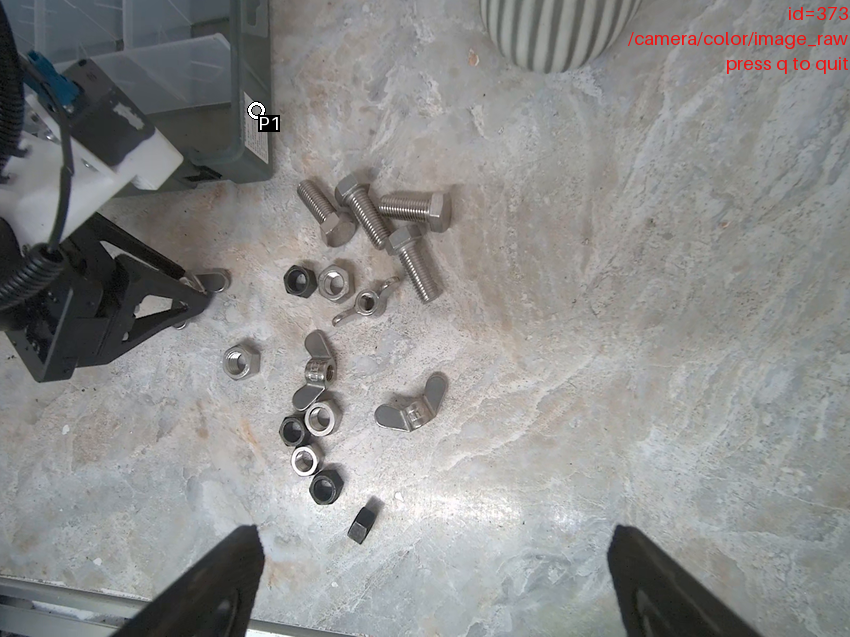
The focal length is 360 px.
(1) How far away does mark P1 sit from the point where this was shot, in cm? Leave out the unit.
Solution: 25.8
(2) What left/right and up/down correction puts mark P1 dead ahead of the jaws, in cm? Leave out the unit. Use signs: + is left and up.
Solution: (12.4, 11.2)
